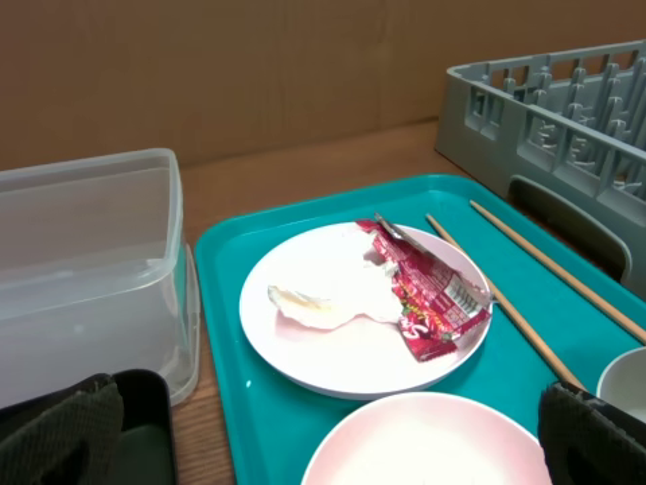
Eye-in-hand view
| depth gap the spot at pixel (604,225) vs the spot at pixel (73,305) | 14 cm. |
